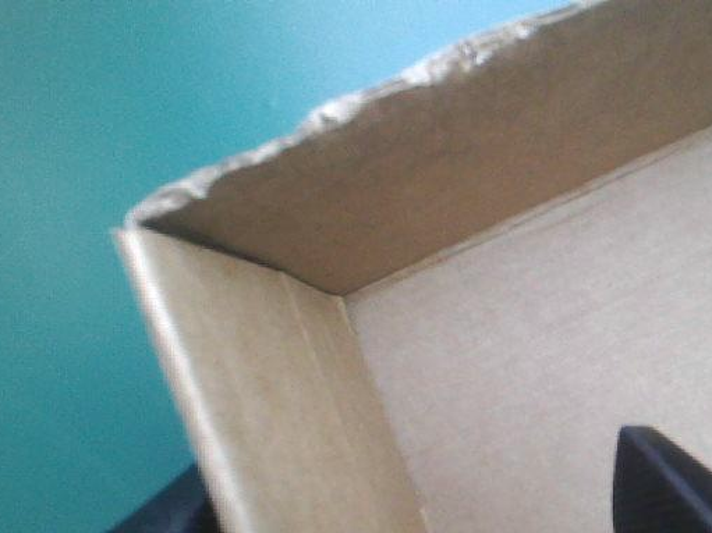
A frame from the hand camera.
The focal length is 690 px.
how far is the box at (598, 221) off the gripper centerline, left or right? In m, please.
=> right: 0.047
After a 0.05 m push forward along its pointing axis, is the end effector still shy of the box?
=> Yes.
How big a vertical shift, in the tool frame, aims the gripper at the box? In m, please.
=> up: 0.023
